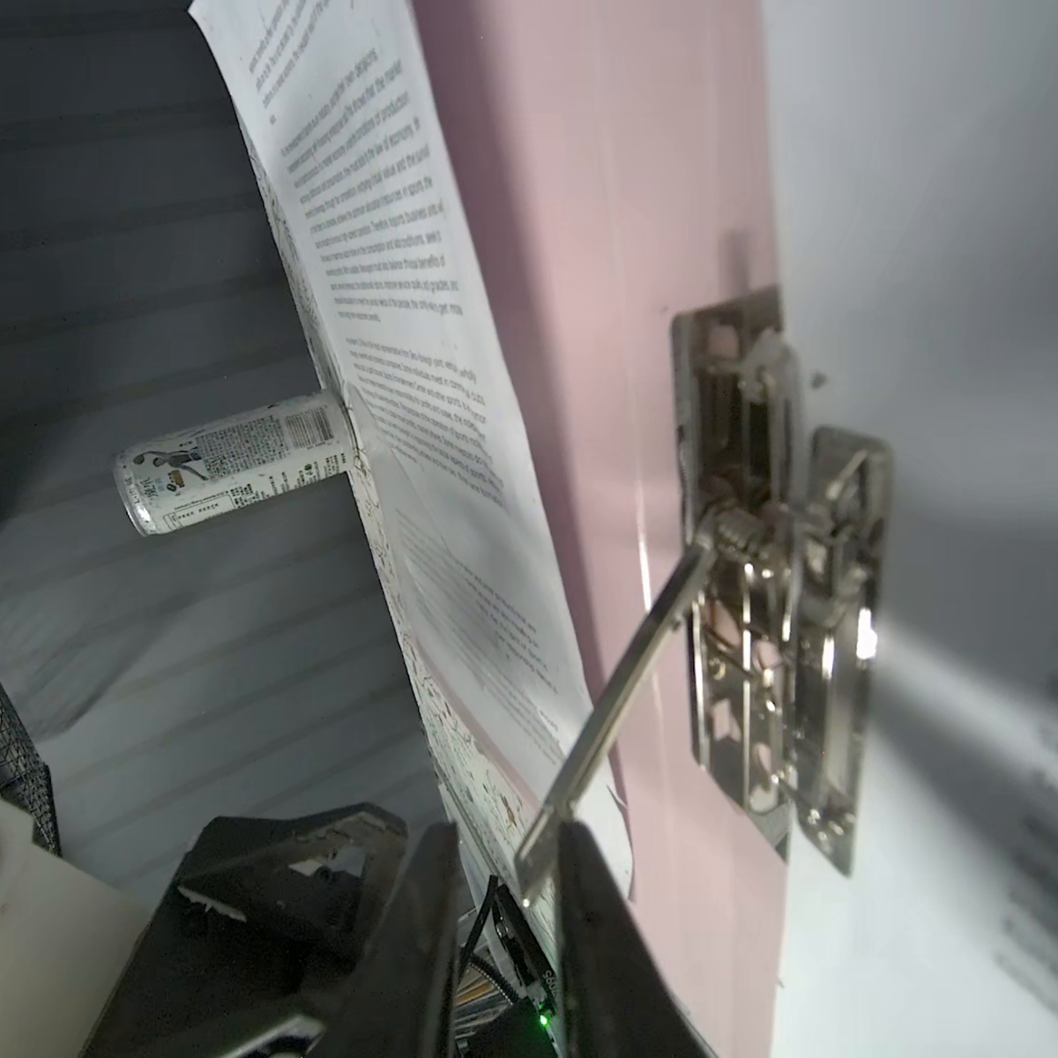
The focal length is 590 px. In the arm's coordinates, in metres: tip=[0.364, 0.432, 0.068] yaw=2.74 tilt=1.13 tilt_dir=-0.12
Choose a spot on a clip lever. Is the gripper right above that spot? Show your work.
Clip lever: pixel (615, 697)
Spot straight below the gripper: (721, 729)
Error right in the picture ≈ -0.007 m
Error up in the picture ≈ 0.014 m
Picture right, in the arm's axes = (cos(yaw), sin(yaw)) = (cos(2.74), sin(2.74)) = (-0.920, 0.391)
Picture up, in the arm's axes = (-sin(yaw), cos(yaw)) = (-0.391, -0.920)
Move = error right × picture right + error up × picture up = -0.007 × (-0.920, 0.391) + 0.014 × (-0.391, -0.920) = (0.001, -0.016) m
New position = tip + move = (0.364, 0.432) + (0.001, -0.016) = (0.365, 0.416) m
Length of the move = √(0.001² + (-0.016)²) = 0.016 m
Lined up (within 0.02 m)? 0.016 < 0.02, so yes
